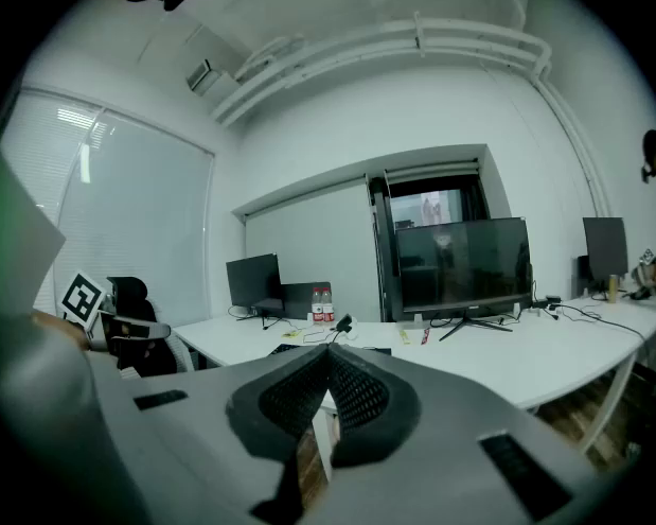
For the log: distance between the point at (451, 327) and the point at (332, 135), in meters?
Approximately 1.419 m

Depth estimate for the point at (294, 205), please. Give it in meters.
Approximately 1.297 m

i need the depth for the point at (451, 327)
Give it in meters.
Approximately 0.575 m

